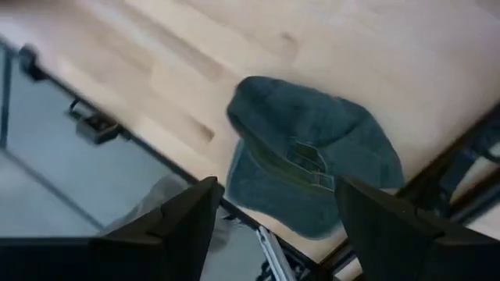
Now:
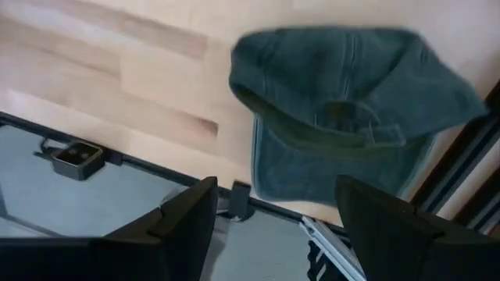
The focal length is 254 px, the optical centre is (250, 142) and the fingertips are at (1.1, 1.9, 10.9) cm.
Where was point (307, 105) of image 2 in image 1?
[282, 141]
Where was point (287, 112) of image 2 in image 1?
[265, 142]
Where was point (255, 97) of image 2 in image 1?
[241, 125]
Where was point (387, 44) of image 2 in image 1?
[346, 115]
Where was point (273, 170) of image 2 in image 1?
[244, 182]
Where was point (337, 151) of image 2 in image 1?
[297, 182]
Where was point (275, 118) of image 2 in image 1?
[255, 143]
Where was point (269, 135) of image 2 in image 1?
[247, 154]
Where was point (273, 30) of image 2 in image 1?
[271, 79]
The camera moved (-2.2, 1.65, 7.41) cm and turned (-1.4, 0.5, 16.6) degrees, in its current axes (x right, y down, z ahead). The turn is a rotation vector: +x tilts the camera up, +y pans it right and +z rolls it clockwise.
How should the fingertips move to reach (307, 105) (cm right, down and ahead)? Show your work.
Same point in image 1: (282, 141)
Lens distortion: small
With the camera's turn undone = (282, 141) rotated by (1.4, -0.5, -16.6) degrees = (277, 126)
Shift in x = 277 - 307 = -30 px
Pixels from centre = 277 - 250 = 27 px
Depth = (focal length * move right - pixels from centre * move ahead) / shift = (254 * (-2.2) - 27 * 7.41) / (-30) = (-558.8 - 200.07) / (-30) = -758.87 / (-30) = 25.3 cm
Right of the camera = (x - centre x) * depth / focal length = (307 - 250) * 25.3 / 254 = 5.7 cm
Down from the camera = (y - centre y) * depth / focal length = (105 - 142) * 25.3 / 254 = -3.7 cm
Offset = (right, down, depth) - fingertips = (5.7, -3.7, 25.3) - (1.1, 1.9, 10.9) = (4.6, -5.6, 14.4) cm
Would the fingertips close on that exact spot? no
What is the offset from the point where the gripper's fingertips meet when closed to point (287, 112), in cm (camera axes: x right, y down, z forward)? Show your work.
Same point in image 1: (265, 142)
Lens distortion: small
With the camera's turn undone = (265, 142) rotated by (1.4, -0.5, -16.6) degrees = (261, 132)
Shift in x = 261 - 287 = -26 px
Pixels from centre = 261 - 250 = 11 px
Depth = (focal length * move right - pixels from centre * move ahead) / shift = (254 * (-2.2) - 11 * 7.41) / (-26) = (-558.8 - 81.51) / (-26) = -640.31 / (-26) = 24.6 cm
Right of the camera = (x - centre x) * depth / focal length = (287 - 250) * 24.6 / 254 = 3.6 cm
Down from the camera = (y - centre y) * depth / focal length = (112 - 142) * 24.6 / 254 = -2.9 cm
Offset = (right, down, depth) - fingertips = (3.6, -2.9, 24.6) - (1.1, 1.9, 10.9) = (2.5, -4.8, 13.7) cm
Would the fingertips close on that exact spot? no
